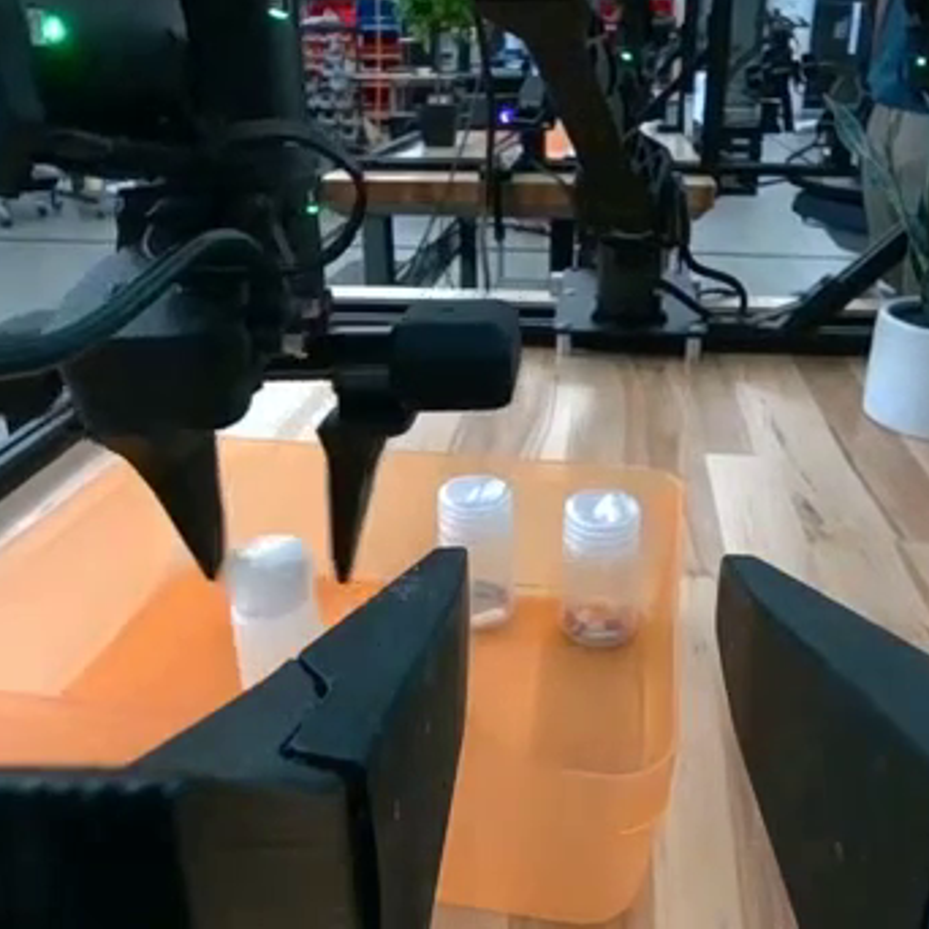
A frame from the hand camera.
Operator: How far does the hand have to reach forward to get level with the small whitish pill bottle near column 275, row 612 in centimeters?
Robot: That'd be 18.8 cm.
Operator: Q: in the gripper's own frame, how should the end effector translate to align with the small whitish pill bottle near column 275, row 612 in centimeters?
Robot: Jog 10.4 cm to the left and 11.3 cm down.
